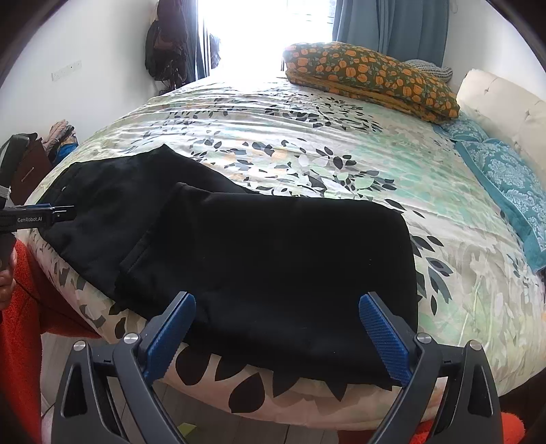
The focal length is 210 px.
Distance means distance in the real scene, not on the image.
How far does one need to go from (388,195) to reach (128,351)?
0.373m

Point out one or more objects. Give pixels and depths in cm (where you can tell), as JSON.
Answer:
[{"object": "folded orange-flowered blanket", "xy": [372, 79], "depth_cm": 70.7}, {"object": "teal pillow", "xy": [508, 184]}]

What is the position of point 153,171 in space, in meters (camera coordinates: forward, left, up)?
(0.271, 0.187, 0.097)

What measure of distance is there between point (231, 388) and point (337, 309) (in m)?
0.110

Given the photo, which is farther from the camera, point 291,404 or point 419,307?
point 419,307

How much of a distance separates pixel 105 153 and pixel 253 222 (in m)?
0.530

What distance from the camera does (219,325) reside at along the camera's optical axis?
145mm

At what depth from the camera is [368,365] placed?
0.127m

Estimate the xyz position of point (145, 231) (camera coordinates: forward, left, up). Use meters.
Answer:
(0.208, 0.149, 0.005)

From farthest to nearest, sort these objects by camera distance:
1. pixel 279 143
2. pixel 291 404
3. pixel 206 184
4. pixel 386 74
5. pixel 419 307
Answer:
1. pixel 386 74
2. pixel 279 143
3. pixel 206 184
4. pixel 419 307
5. pixel 291 404

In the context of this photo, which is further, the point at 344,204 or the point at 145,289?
the point at 344,204

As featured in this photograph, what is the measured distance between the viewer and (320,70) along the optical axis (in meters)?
0.753

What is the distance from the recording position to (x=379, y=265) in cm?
16.9

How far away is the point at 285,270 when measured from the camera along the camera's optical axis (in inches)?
6.83

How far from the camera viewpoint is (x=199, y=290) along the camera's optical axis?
164mm

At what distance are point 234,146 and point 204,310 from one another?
0.324 m

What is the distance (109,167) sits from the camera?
26.9 centimetres

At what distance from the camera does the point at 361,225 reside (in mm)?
181
